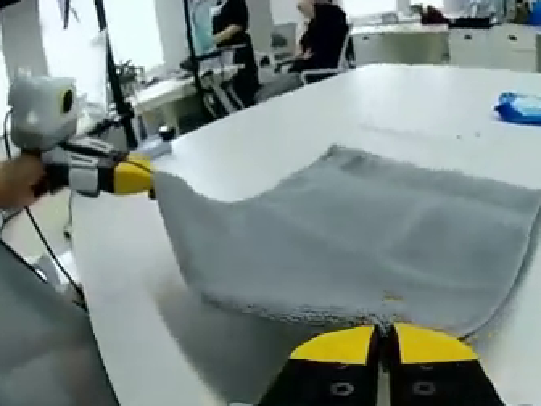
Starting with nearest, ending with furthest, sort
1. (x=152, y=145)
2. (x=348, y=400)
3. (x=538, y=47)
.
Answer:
(x=348, y=400), (x=152, y=145), (x=538, y=47)

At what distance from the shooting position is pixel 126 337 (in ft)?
1.031

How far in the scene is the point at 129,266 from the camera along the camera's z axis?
427mm

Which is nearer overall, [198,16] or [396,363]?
[396,363]

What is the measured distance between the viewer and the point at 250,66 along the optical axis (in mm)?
2607

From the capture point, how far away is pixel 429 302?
242mm

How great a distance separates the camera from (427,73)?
0.937 m

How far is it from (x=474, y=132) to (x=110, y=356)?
0.609 m

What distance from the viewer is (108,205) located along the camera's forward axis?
2.116 ft

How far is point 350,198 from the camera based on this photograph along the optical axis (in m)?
0.415

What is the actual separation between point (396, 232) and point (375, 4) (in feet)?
19.605

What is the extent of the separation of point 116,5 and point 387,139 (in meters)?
4.739

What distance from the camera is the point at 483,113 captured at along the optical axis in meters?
0.552

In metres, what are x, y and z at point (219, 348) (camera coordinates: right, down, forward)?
(-0.050, 0.124, 0.274)

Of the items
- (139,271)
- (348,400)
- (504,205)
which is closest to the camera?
(348,400)

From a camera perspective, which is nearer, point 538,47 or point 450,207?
point 450,207

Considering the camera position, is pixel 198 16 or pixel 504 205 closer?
pixel 504 205

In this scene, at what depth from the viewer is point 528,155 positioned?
378 millimetres

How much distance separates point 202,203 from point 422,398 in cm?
29.6

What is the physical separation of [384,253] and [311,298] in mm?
91

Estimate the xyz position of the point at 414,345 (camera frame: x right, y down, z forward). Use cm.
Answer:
(3.9, 4.2, 8.6)

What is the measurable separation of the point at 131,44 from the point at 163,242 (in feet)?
15.014

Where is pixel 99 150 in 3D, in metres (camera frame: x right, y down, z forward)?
(-0.193, -0.050, 0.337)
